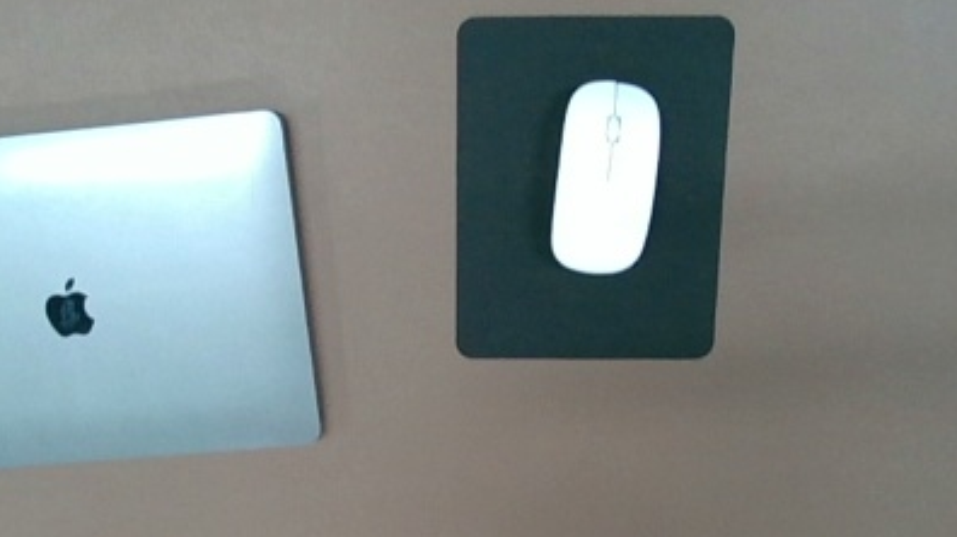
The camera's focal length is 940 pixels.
In a mirror-image copy of the picture, is the white mouse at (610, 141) farther right than the silver laptop? -> no
Between the white mouse and the silver laptop, which would min() with key set to pixel x return, the silver laptop or the white mouse? -> the silver laptop
At the same range, which of the white mouse or the silver laptop would return more points to a depth camera? -> the silver laptop
Which is more likely to get stuck when fed through a small hole, the silver laptop or the white mouse? -> the silver laptop
